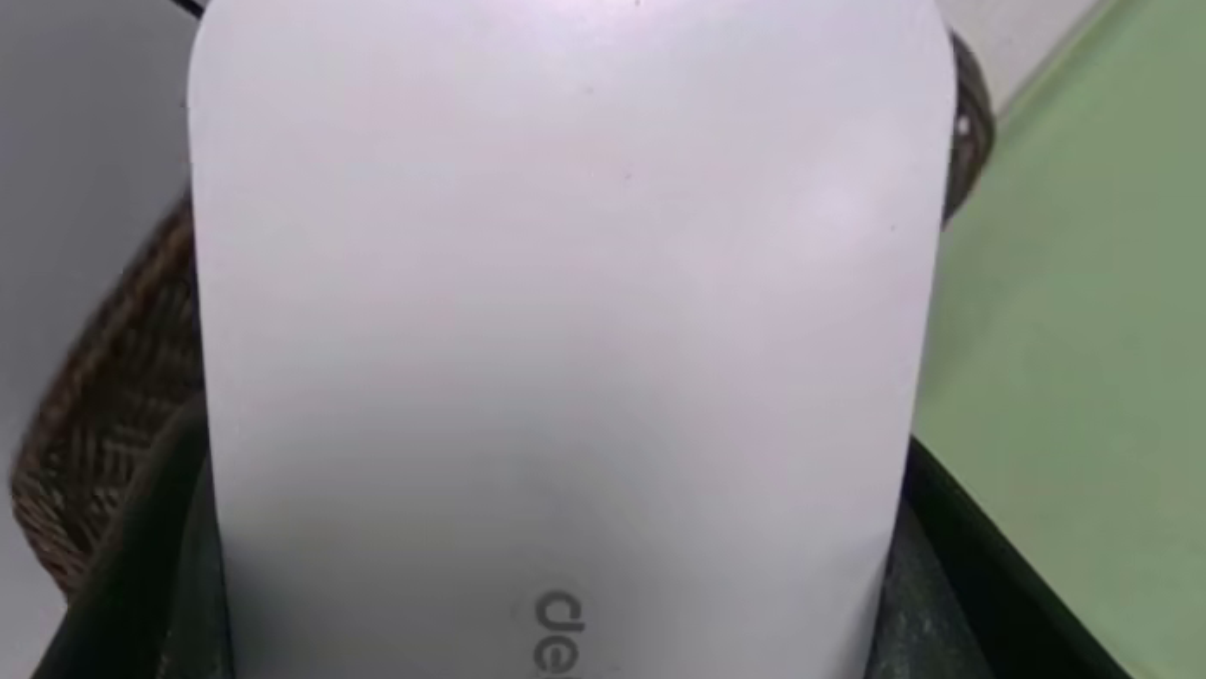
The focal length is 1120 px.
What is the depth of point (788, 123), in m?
0.093
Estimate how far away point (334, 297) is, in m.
0.100
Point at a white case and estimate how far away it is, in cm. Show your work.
Location: (559, 439)
Opposite edges: (211, 473), (902, 473)
Apparent size = 902 − 211 = 691 px
True size ≈ 6.5 cm
Depth = focal length × true size / apparent size = 1120 × 6.5 / 691 = 10.5 cm
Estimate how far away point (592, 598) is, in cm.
11.0
